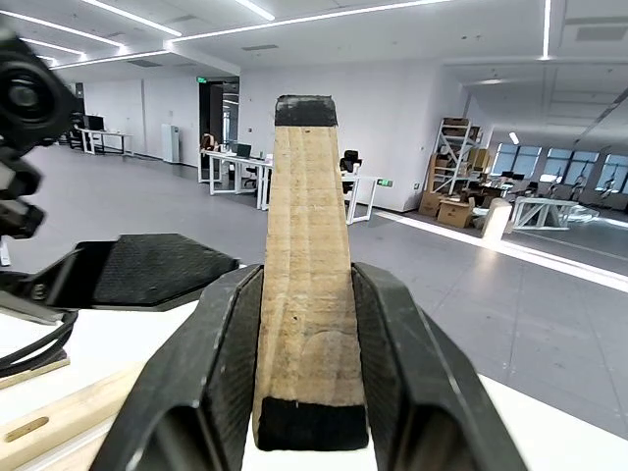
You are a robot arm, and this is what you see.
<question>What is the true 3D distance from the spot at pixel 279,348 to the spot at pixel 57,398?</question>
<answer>~36.5 centimeters</answer>
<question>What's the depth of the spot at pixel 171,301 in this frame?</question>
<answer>~13.2 centimeters</answer>
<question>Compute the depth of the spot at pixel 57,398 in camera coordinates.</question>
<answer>~31.1 centimeters</answer>
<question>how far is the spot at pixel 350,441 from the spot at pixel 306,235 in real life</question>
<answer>~6.1 centimeters</answer>
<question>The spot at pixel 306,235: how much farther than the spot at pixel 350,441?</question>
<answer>~2.8 centimeters</answer>
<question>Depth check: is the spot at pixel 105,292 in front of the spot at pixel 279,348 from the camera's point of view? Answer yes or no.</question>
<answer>no</answer>
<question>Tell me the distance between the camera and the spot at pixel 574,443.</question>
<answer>~33.3 centimeters</answer>
